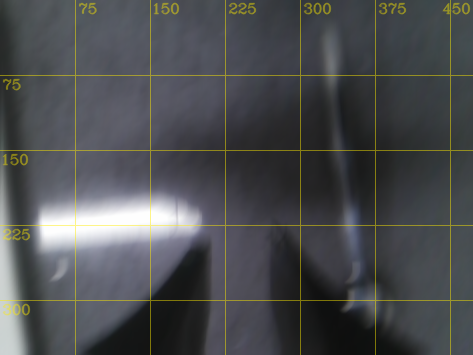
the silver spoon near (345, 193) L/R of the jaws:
right
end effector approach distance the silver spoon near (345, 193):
8.6 cm
